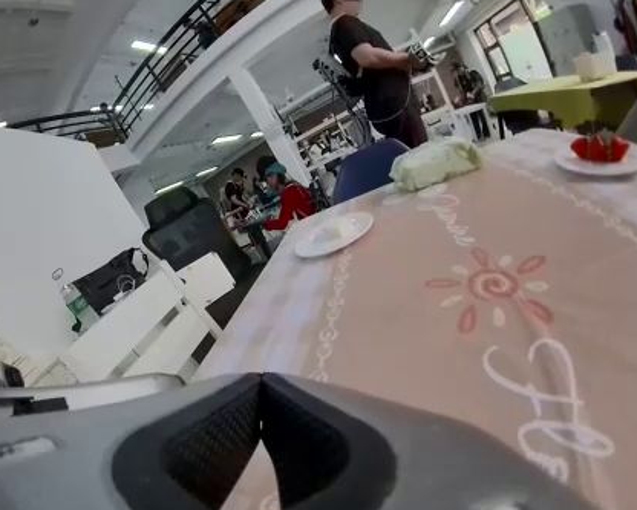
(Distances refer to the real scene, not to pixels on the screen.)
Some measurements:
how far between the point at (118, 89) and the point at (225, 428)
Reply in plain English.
distance from the point at (118, 89) to the point at (225, 428) is roughly 5146 mm

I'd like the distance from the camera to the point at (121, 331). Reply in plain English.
In this image, the depth of the point at (121, 331) is roughly 358 mm.

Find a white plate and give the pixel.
(334, 233)

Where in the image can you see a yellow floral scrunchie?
This photo doesn't show any yellow floral scrunchie.

